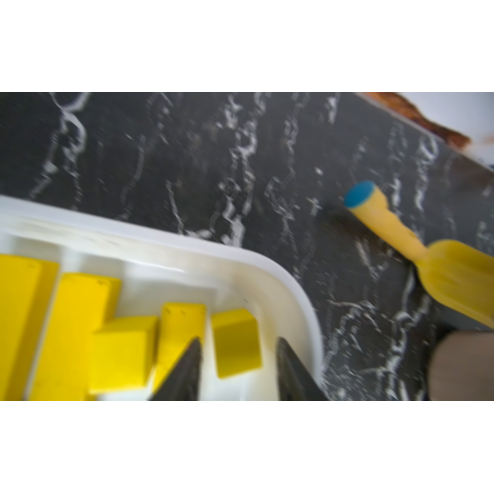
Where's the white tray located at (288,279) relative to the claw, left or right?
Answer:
right
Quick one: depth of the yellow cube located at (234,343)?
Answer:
10.9 centimetres
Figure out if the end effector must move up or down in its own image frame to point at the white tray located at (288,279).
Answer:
up
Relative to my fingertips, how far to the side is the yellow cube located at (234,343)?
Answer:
left 0.4 centimetres
